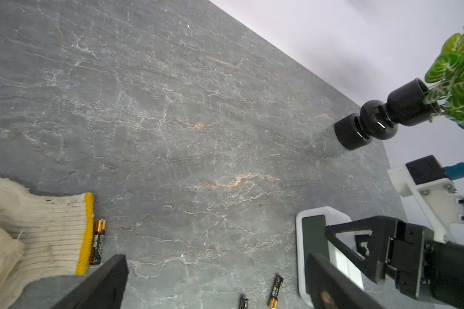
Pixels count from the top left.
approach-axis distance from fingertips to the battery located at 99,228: 9 cm
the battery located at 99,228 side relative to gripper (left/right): left
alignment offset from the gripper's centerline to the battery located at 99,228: 13 cm to the left and 7 cm down
